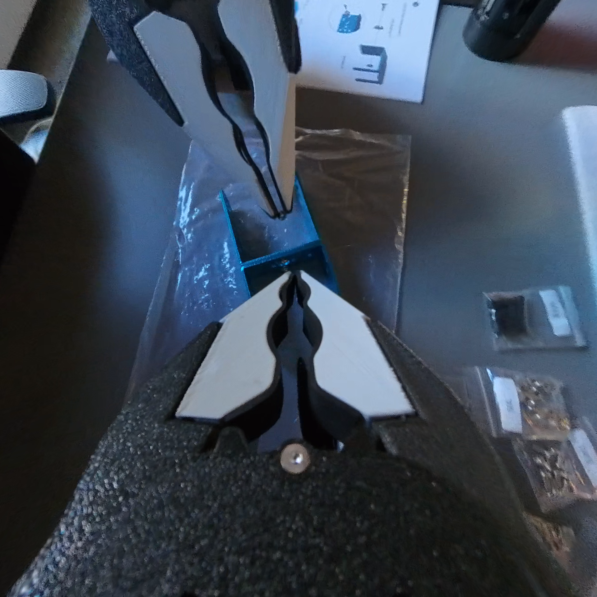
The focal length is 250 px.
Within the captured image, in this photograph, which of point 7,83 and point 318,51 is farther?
point 7,83

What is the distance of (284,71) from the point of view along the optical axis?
0.12 m

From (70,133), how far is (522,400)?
402 millimetres

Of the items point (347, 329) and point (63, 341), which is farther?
point (63, 341)

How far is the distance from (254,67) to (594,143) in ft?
0.84

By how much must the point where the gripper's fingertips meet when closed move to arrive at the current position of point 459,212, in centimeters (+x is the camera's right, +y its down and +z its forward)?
(12.1, -4.9, 3.6)

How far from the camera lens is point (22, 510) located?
0.526ft

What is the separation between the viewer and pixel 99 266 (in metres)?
0.19

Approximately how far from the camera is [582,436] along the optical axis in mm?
153

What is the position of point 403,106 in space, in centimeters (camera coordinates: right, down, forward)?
(8.8, -16.0, 20.9)

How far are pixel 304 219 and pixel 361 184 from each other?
5.4 cm

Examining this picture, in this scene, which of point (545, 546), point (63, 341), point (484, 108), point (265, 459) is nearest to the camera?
point (265, 459)

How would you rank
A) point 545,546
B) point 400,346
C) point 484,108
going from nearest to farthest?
point 400,346, point 545,546, point 484,108

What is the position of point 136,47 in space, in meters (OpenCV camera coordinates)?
(-0.076, -0.118, 0.117)

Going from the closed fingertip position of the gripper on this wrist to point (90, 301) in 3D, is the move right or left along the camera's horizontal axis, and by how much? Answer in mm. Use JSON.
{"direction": "left", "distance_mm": 154}

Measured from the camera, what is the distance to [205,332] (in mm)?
90

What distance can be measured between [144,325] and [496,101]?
330 millimetres

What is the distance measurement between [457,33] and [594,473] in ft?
1.14

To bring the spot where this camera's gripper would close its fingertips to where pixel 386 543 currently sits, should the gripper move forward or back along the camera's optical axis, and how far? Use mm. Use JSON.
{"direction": "back", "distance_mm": 111}

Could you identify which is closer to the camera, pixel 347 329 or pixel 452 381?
pixel 347 329

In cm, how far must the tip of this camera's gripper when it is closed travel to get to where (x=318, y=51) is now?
21.9

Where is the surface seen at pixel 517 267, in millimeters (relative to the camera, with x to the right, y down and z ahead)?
(155, -22, 177)

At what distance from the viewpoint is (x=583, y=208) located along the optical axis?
0.599 ft

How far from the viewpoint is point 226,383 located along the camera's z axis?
0.07 meters

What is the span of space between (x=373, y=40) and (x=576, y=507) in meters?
0.37

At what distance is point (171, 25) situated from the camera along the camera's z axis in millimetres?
114

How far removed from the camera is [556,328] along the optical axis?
0.542 ft
